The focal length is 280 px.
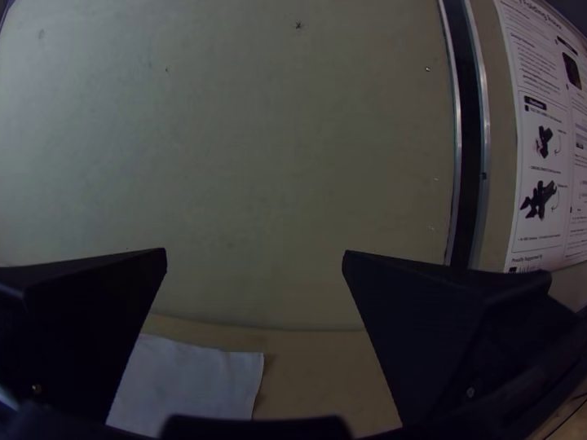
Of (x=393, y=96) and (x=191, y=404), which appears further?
(x=393, y=96)

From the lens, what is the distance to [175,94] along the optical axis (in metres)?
0.514

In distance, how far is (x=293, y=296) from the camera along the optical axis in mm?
590

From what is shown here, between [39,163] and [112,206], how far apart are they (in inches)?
11.60

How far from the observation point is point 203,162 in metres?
0.540

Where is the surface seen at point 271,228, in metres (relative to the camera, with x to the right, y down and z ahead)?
(-0.045, 0.017, 0.566)

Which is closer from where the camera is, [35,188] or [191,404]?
[191,404]

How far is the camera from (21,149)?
50.4 centimetres

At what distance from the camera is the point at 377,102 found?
0.533 meters

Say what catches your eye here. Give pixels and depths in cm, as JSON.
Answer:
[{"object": "t-shirt", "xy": [192, 378], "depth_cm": 38.7}]

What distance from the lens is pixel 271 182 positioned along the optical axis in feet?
1.808

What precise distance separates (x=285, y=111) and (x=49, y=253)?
73.9 cm

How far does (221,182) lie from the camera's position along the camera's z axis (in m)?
0.548

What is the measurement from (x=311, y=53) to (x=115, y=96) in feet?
1.504

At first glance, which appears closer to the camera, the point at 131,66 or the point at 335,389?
the point at 335,389

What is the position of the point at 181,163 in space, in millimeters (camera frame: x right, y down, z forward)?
(-231, -115, 539)

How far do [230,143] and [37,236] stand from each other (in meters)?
0.639

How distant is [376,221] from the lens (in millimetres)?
572
